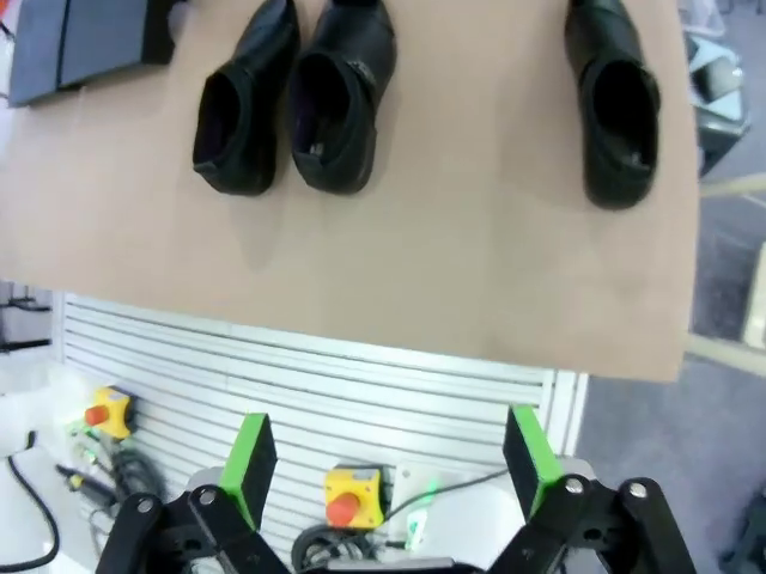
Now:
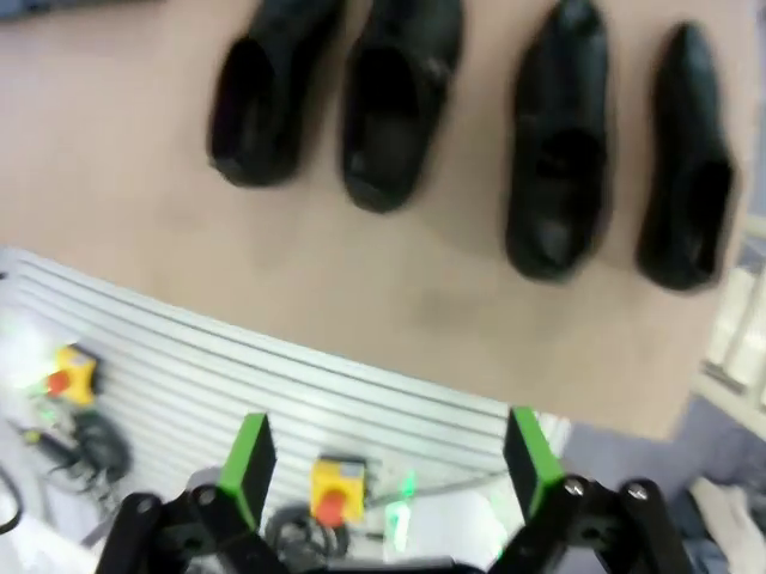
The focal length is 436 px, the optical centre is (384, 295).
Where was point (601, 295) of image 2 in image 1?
[561, 238]
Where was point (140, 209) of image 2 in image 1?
[156, 236]
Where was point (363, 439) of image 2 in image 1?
[377, 445]
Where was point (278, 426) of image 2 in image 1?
[297, 440]
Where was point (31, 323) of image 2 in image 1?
[74, 371]
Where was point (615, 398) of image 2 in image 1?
[606, 343]
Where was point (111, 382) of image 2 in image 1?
[147, 417]
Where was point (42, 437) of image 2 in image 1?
[85, 480]
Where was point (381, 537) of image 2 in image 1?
[402, 546]
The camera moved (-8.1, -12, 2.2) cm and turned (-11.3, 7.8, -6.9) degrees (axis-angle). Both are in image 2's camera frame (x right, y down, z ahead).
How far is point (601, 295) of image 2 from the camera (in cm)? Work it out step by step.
In image 1: (561, 238)
Lens distortion: too large to triangulate
Depth: about 39.2 cm
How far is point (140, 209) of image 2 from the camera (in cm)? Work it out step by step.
In image 1: (156, 236)
Lens distortion: too large to triangulate
Depth: about 43.1 cm
